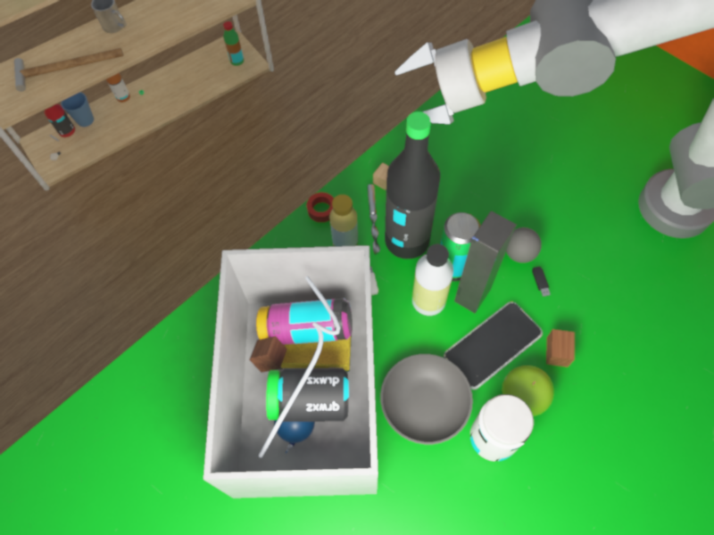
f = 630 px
distant one of the box at (484, 260), point (137, 252): Point (137, 252)
distant one of point (208, 119), the bottle at (432, 280): Point (208, 119)
distant one of point (209, 56), point (393, 287): Point (209, 56)
distant one of point (424, 440), point (236, 245): Point (236, 245)
distance from camera to the bowl at (426, 399): 0.930m
real distance point (236, 245) to the bottle at (432, 280): 1.159m
line length the box at (484, 260) to the bowl at (426, 399): 0.230m
straight-line distance point (208, 119) to point (137, 252): 0.547m
